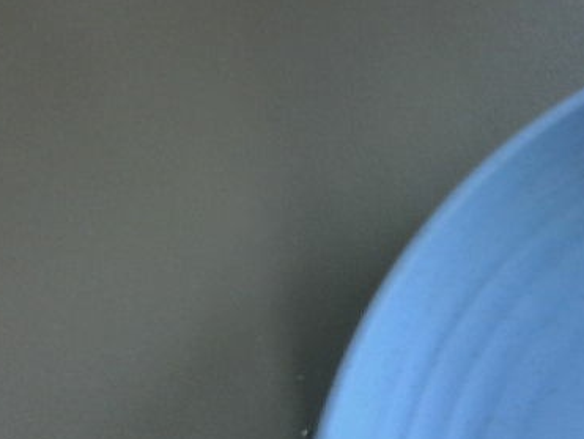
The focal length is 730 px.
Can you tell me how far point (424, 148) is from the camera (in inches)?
6.73

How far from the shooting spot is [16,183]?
17.2cm

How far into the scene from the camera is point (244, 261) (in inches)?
6.75

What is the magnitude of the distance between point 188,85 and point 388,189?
0.053m

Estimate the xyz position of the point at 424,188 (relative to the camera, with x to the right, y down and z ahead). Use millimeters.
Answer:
(31, -7, 171)

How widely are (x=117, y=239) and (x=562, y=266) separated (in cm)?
10.1

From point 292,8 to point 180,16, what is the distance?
0.027 metres

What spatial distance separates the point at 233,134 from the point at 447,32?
0.184 feet

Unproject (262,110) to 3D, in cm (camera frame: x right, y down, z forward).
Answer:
(-0.7, -2.6, 17.2)

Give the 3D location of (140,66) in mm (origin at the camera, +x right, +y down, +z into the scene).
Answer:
(-36, -36, 172)

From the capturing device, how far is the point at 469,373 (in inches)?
6.33

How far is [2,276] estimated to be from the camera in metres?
0.172

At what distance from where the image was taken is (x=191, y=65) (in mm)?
172

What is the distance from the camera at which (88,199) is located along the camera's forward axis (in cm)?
17.2

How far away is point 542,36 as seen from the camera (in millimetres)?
171

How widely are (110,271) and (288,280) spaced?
0.041 metres

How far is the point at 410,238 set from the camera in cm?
17.1
